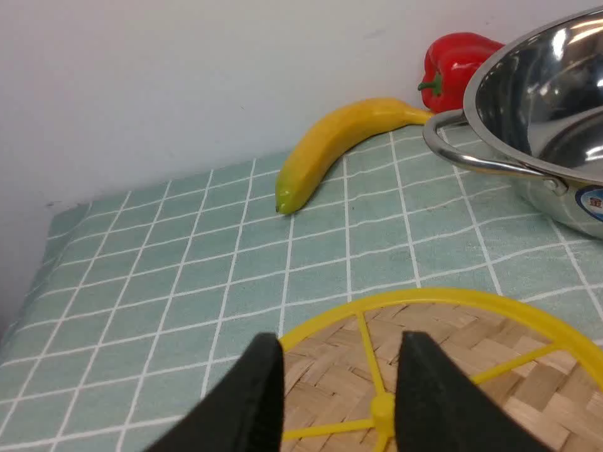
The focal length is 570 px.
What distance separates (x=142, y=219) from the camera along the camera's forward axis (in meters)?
0.549

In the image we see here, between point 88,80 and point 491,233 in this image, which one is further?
point 88,80

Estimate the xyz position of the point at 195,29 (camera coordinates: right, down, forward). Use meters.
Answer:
(-0.095, -0.175, 0.516)

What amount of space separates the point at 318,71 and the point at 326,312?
273 millimetres

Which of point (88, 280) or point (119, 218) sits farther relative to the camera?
point (119, 218)

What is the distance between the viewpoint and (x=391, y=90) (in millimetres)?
550

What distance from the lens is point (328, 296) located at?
37.7 centimetres

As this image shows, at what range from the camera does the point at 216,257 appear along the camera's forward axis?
0.459 m

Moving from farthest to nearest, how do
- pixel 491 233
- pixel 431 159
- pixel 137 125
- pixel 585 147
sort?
pixel 137 125 → pixel 431 159 → pixel 585 147 → pixel 491 233

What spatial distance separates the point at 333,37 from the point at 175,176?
22.0 centimetres

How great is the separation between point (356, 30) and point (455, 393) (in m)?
0.475

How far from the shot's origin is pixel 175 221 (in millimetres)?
527

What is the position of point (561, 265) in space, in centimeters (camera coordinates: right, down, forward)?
(15.5, 2.4, 33.3)

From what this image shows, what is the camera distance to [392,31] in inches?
20.35

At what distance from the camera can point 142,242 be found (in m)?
0.514

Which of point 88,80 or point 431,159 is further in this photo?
point 88,80

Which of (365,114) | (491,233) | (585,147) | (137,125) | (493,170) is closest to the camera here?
(493,170)

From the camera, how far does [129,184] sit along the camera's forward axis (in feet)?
2.010

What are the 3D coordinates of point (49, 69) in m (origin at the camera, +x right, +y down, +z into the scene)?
(-0.231, -0.144, 0.537)

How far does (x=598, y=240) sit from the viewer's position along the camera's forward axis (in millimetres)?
338

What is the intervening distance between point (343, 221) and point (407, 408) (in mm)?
340

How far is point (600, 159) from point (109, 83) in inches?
16.91

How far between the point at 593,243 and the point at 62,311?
1.296 ft
